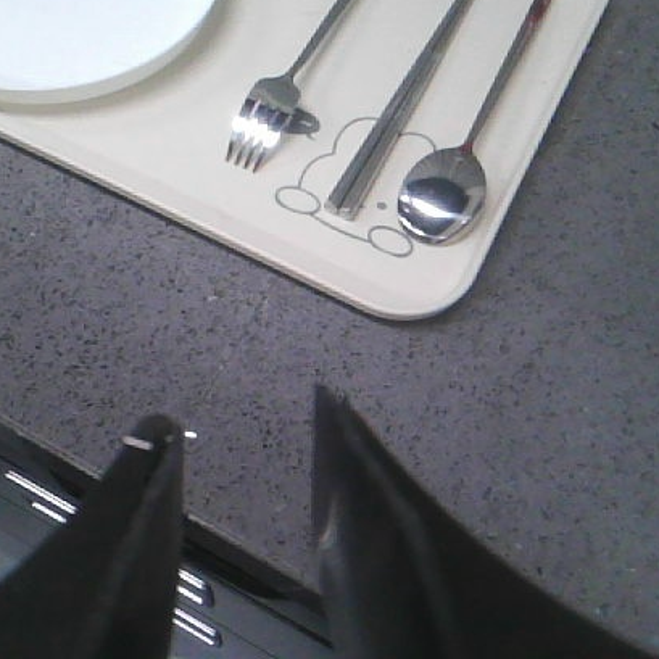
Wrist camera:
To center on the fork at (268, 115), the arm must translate right.
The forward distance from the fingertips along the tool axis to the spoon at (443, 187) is 0.253 m.
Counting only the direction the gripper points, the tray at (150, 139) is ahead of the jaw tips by 0.285 m.
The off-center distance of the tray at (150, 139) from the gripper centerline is 0.047 m left.
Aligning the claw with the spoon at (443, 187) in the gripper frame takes 0.090 m right and 0.028 m down.
